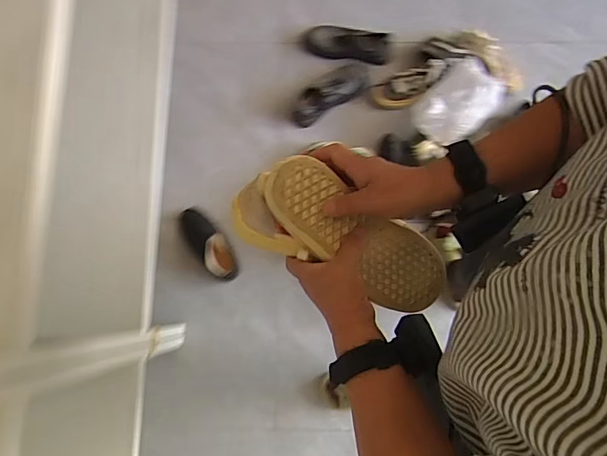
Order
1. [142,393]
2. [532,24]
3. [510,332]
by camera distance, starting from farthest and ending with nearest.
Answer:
1. [532,24]
2. [142,393]
3. [510,332]

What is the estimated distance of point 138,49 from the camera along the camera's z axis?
1316 mm

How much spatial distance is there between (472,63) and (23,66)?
47.54 inches

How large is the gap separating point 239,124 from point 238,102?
2.80 inches

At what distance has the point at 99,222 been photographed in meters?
1.313

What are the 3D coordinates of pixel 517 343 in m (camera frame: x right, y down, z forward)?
(0.134, 0.072, 0.273)

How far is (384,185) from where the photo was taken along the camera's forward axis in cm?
41.9

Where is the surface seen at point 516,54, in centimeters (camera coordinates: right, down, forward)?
(60.6, -49.5, 124.2)

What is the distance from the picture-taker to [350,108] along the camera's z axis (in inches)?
52.15

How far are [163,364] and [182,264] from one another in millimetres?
278

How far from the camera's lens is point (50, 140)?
1215mm

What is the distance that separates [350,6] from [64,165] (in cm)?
99.7

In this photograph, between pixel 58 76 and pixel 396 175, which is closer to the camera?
pixel 396 175

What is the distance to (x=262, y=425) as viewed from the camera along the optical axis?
1211 millimetres

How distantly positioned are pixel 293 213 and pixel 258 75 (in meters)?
1.060

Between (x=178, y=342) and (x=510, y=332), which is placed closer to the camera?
(x=510, y=332)

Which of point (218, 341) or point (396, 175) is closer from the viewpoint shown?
point (396, 175)

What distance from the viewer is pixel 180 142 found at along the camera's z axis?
4.445 feet

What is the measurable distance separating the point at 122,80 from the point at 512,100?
3.699 feet

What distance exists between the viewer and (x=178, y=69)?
1353 millimetres

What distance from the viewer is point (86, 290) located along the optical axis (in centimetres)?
131.7

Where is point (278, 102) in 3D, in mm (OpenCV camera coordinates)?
(-79, -399, 1391)

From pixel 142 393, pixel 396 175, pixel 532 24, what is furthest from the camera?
pixel 532 24
